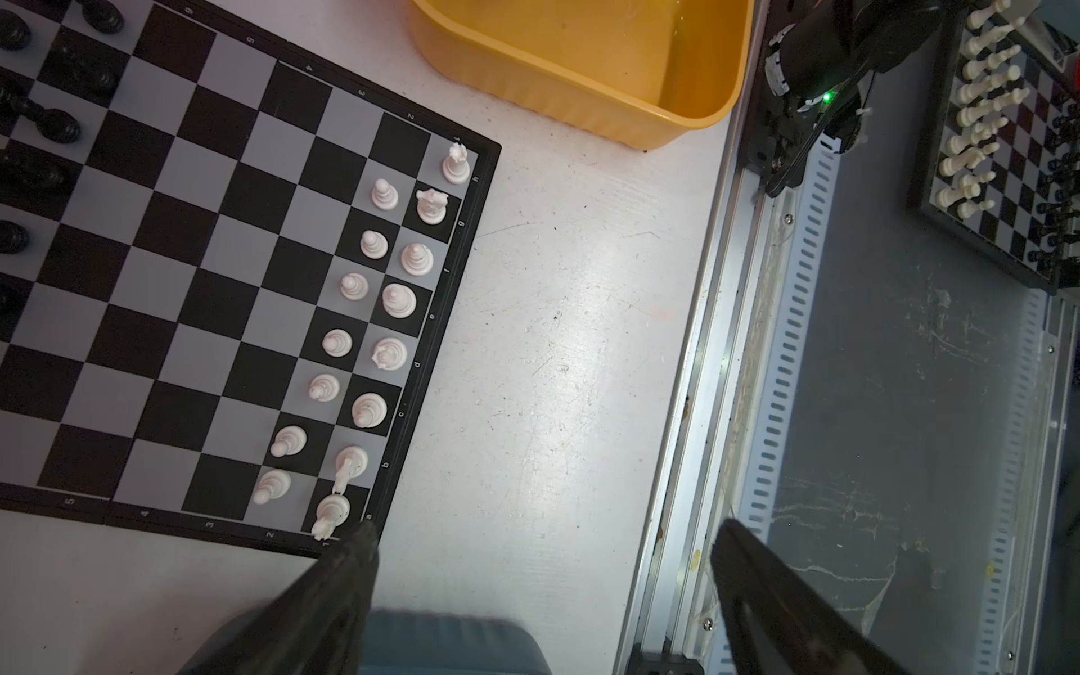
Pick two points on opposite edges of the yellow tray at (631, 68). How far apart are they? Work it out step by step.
Actual size ≈ 21.0 cm
Edges: (444, 74), (742, 74)
Apparent size = 742 − 444 = 298 px
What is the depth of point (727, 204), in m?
0.345
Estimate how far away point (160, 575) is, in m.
0.225
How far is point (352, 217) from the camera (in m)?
0.242
